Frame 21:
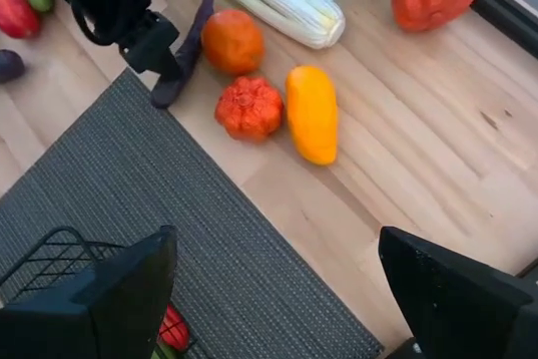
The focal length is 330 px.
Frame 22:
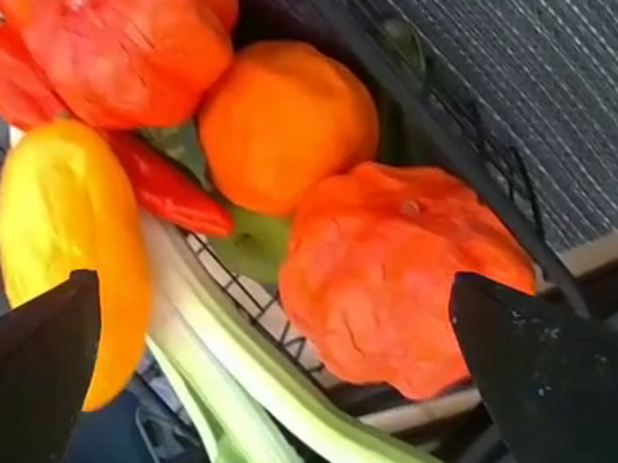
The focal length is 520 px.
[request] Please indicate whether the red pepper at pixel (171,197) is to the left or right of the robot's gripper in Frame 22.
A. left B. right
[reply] A.
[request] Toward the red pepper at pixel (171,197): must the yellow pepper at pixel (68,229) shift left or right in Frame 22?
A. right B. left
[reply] A.
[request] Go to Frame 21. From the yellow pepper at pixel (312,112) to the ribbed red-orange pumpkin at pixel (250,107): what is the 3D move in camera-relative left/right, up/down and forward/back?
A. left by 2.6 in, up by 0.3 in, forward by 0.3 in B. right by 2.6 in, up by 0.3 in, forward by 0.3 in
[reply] A.
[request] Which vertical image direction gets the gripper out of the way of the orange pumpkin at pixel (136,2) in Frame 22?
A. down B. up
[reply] A.
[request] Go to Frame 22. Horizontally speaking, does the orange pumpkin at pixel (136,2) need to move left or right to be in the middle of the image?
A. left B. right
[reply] B.
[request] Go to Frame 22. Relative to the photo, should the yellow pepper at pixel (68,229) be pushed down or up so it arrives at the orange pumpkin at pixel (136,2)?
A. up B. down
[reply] A.
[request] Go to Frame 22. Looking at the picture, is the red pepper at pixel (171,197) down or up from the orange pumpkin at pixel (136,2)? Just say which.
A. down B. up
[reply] A.
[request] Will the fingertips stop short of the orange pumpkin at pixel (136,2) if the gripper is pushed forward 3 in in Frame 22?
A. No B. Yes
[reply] B.
